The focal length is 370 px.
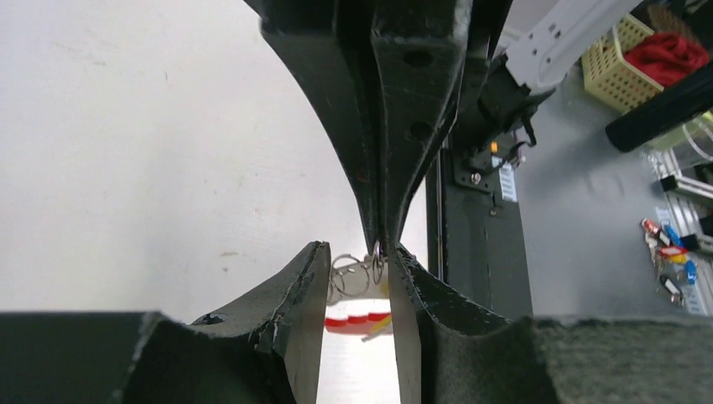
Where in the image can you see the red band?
(356,320)

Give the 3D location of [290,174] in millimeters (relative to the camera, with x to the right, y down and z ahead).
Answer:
(-84, -36, 436)

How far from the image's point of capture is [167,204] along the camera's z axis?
0.37 m

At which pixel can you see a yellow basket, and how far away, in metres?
(618, 71), 0.703 metres

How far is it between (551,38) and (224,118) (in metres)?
0.37

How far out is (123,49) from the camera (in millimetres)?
421

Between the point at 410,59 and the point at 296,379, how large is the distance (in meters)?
0.08

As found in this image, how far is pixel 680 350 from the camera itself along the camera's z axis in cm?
3.2

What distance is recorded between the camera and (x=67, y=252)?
1.061 ft

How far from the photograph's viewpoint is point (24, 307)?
298 mm

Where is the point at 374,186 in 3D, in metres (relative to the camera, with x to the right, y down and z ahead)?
(0.005, -0.008, 0.154)

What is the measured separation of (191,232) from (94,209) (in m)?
0.09

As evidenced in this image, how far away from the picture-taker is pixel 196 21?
0.47m

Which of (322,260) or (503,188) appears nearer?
(322,260)

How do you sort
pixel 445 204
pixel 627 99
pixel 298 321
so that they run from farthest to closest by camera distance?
pixel 627 99 > pixel 445 204 > pixel 298 321

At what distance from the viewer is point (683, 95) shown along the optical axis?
2.027 ft

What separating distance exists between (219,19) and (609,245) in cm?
69.0

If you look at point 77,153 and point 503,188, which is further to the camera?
point 503,188

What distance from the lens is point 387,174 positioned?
0.15 metres
